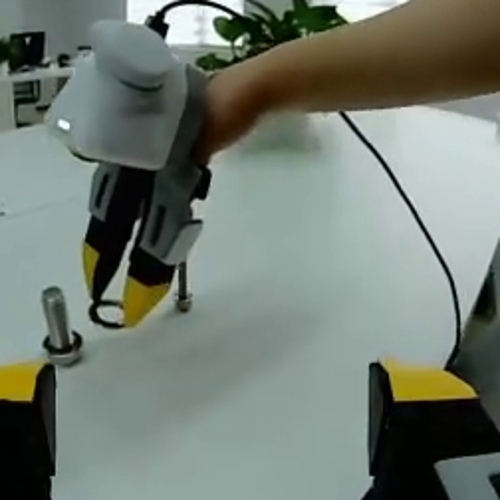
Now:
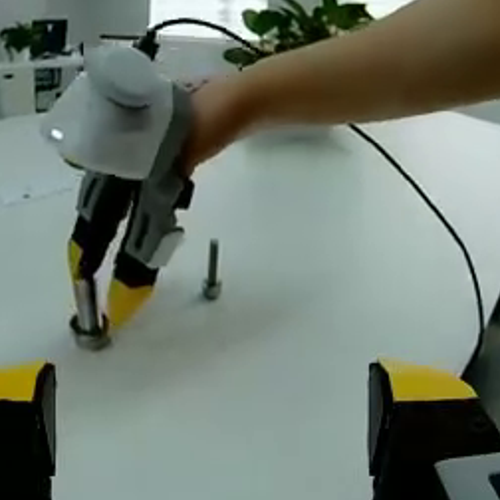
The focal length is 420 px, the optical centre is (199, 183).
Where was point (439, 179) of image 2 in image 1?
[419, 176]
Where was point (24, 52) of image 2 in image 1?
[3, 66]
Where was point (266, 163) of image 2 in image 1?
[245, 169]
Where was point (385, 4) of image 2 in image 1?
[360, 5]
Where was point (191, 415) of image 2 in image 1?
[175, 424]
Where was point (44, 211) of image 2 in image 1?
[24, 228]
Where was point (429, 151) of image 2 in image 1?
[409, 147]
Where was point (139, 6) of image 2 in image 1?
[116, 16]
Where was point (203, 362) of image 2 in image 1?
[185, 371]
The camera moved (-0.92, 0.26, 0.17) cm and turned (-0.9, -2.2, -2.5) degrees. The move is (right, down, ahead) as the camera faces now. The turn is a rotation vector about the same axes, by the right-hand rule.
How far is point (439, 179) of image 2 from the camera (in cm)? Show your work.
Match in image 1: (419, 176)
Lens distortion: too large to triangulate
Depth ≈ 79.6 cm
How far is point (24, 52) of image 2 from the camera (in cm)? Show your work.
Match in image 1: (3, 66)
Lens distortion: too large to triangulate
Depth ≈ 308.0 cm
